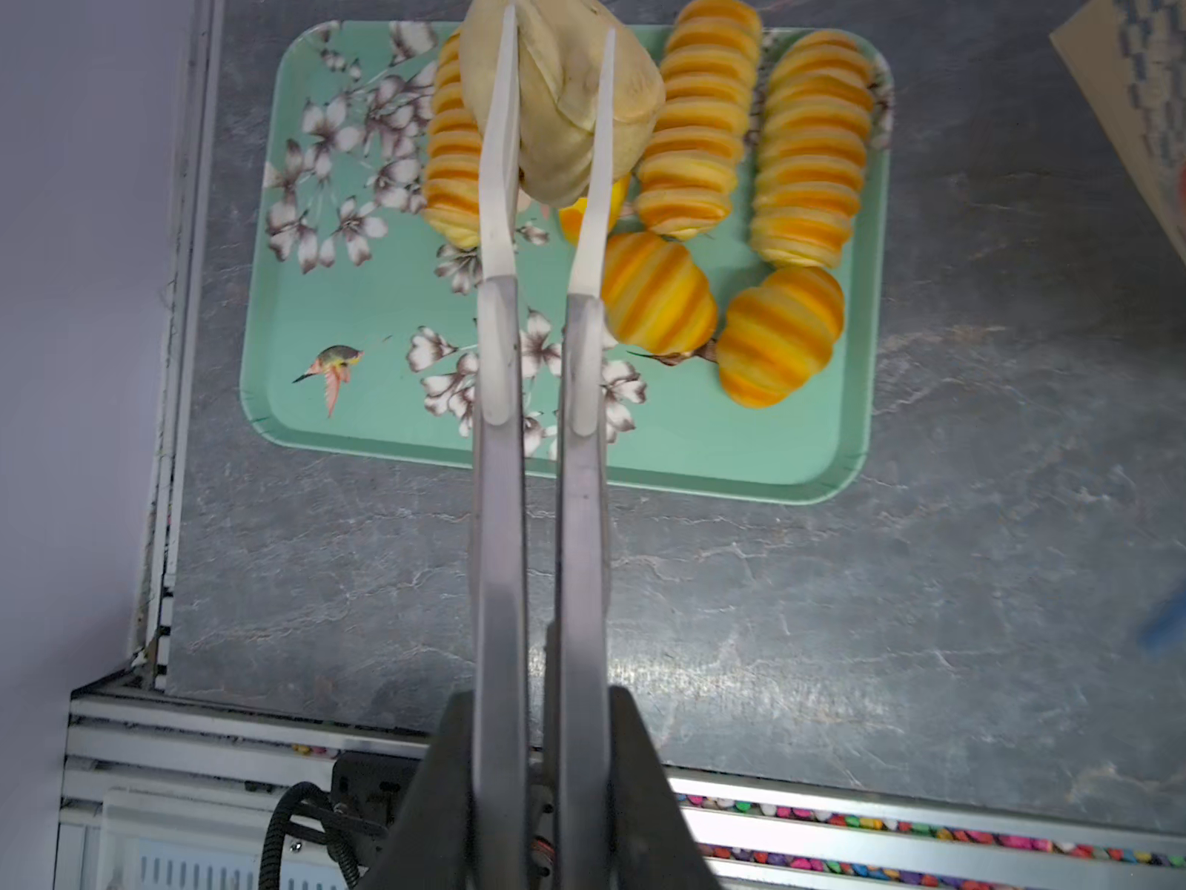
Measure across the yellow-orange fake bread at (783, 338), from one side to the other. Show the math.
Physical size ≈ 6.4 cm
Edge pixels: (747, 289), (810, 376)
Size in the image = sqrt((810 - 747)^2 + (376 - 289)^2) = 107 px
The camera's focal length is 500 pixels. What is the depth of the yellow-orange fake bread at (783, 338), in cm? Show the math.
Depth = focal length * physical size / size in the image = 500 * 6.4 / 107 = 29.9 cm
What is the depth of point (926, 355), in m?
0.34
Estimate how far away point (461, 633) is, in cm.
37.0
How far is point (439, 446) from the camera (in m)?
0.37
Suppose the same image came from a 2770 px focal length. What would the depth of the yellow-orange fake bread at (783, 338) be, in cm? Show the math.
Depth = focal length * physical size / size in the image = 2770 * 6.4 / 107 = 165.7 cm
